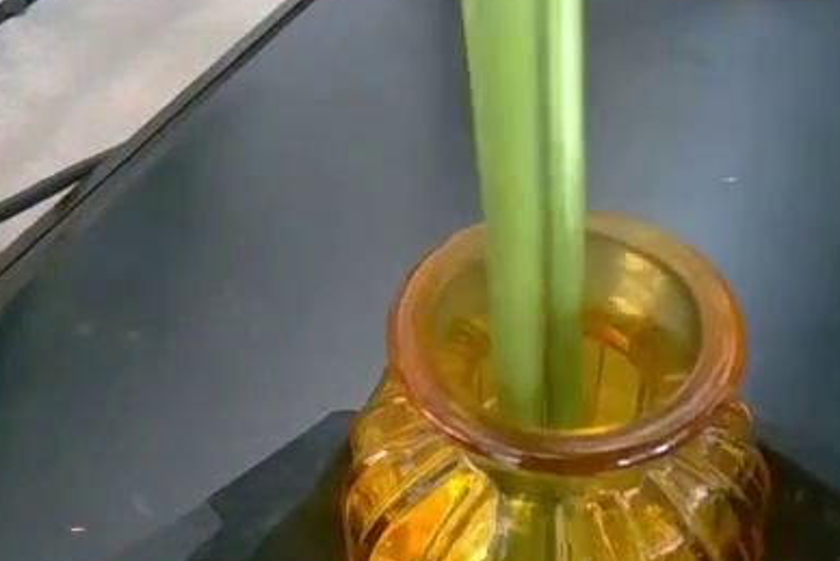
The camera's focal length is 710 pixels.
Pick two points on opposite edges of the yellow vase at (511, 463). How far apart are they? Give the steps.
True size ≈ 4.9 cm
Edge pixels: (353, 463), (763, 463)
Size in pixels = 763 − 353 = 410 px
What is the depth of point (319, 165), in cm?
26.9
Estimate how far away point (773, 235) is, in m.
0.257
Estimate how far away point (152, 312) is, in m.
0.227
